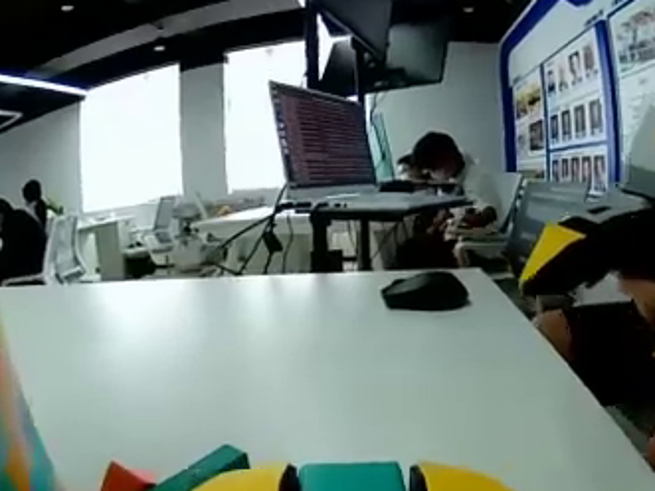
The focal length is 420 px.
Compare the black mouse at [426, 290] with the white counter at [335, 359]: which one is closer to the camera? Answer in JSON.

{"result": "white counter"}

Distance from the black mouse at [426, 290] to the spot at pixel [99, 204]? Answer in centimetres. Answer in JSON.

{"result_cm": 551}

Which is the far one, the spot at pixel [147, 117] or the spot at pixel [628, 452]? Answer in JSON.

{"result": "spot at pixel [147, 117]"}

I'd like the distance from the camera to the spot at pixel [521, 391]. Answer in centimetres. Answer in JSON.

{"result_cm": 26}

